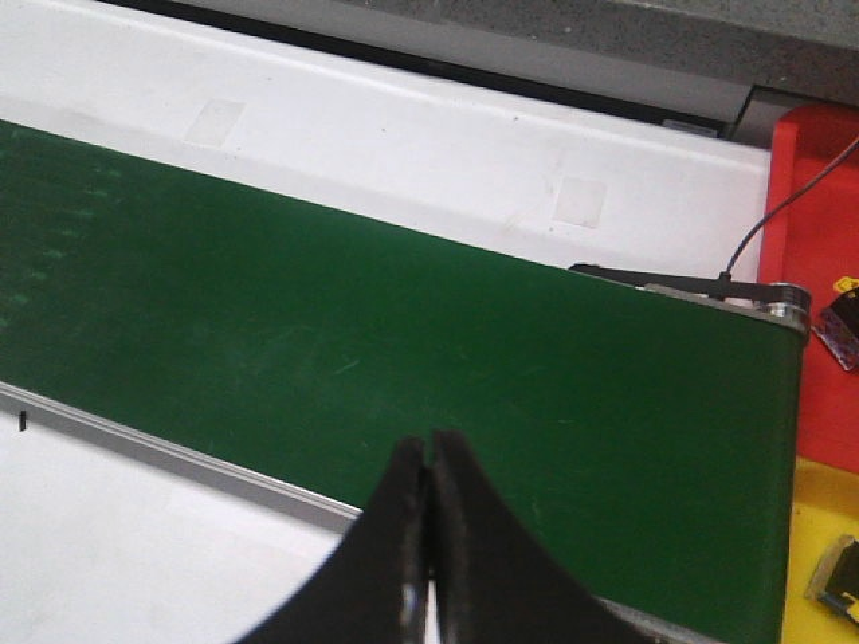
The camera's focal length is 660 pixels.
whats the distance gripper tips -> the red plastic tray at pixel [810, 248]
No need to be exact.
Answer:
~0.39 meters
